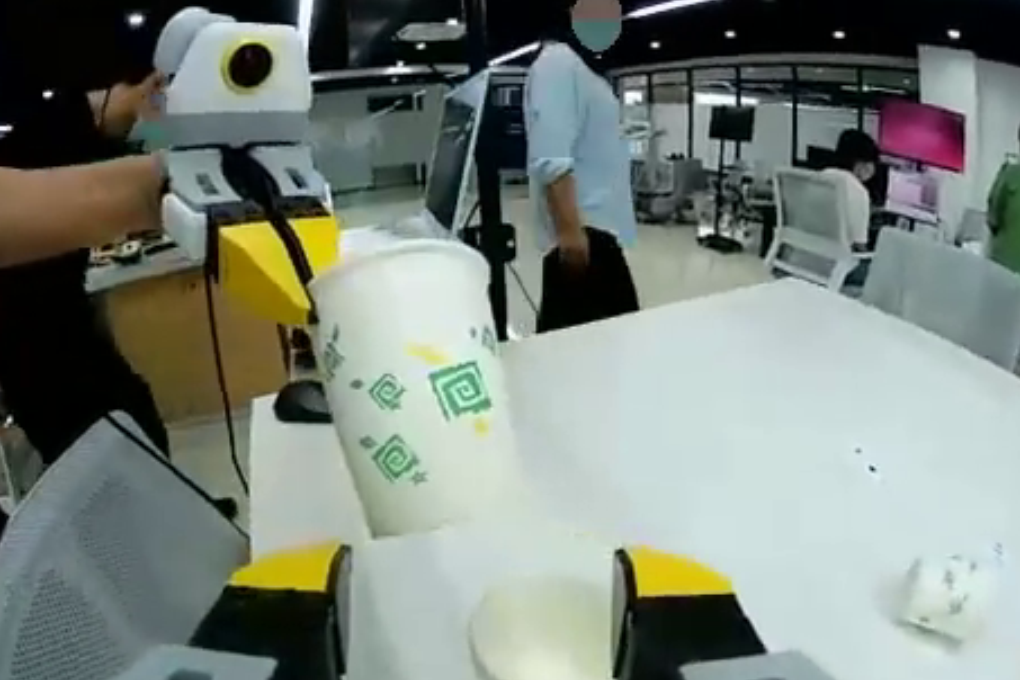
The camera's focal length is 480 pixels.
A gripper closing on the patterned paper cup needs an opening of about 5.4 cm.
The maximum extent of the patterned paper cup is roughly 8.6 cm.
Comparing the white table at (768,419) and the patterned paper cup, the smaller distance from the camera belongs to the patterned paper cup.
